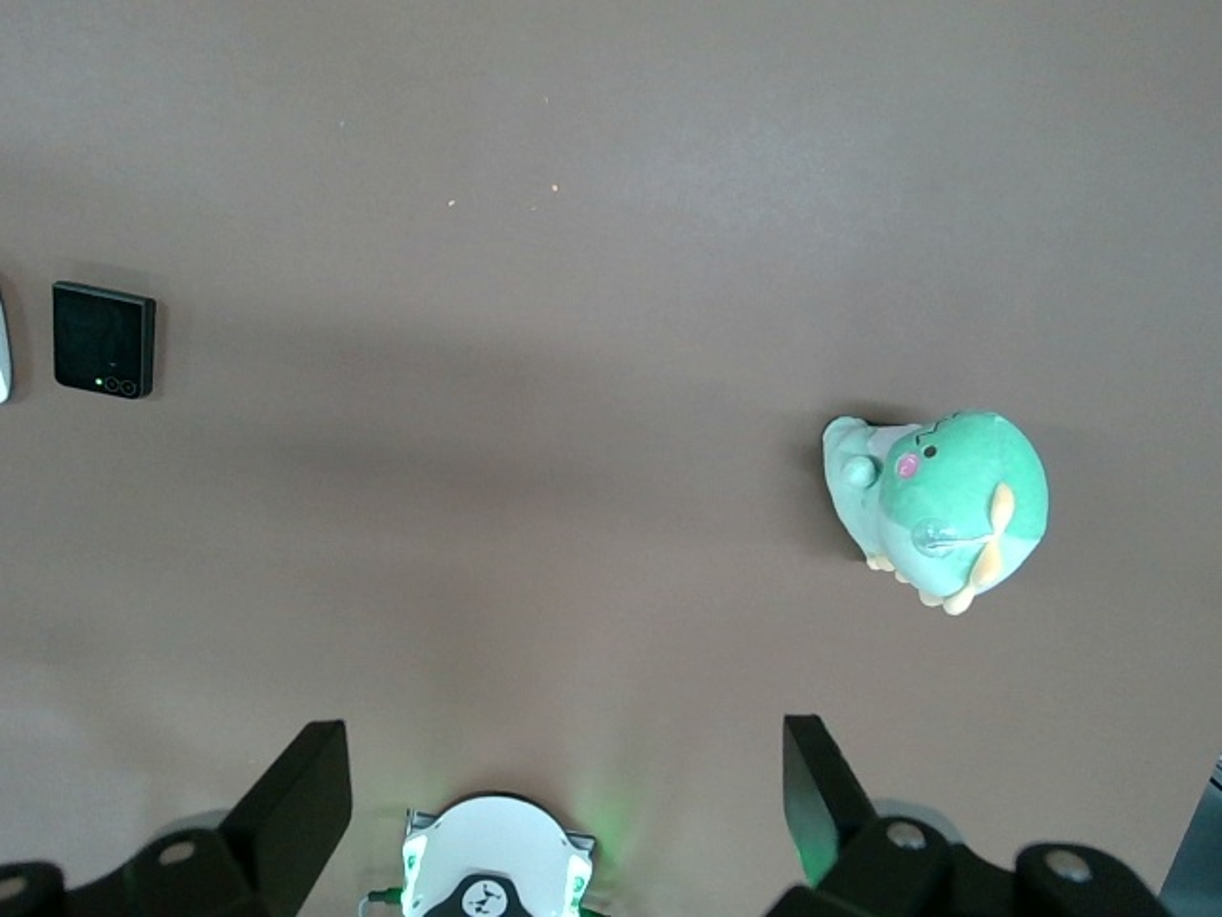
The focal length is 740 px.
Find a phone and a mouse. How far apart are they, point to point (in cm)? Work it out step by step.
Phone: at (102, 339), depth ≈ 59.0 cm
Mouse: at (6, 363), depth ≈ 60.5 cm
Difference in the image plane ≈ 9.1 cm
Depth difference = 60.5 - 59.0 = 1.5 cm
Distance = √(difference in the image plane² + depth difference²) = √(9.1² + 1.5²) = 9.2 cm
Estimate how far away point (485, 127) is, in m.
0.554
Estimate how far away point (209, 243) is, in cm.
58.2
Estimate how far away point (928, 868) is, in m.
0.097
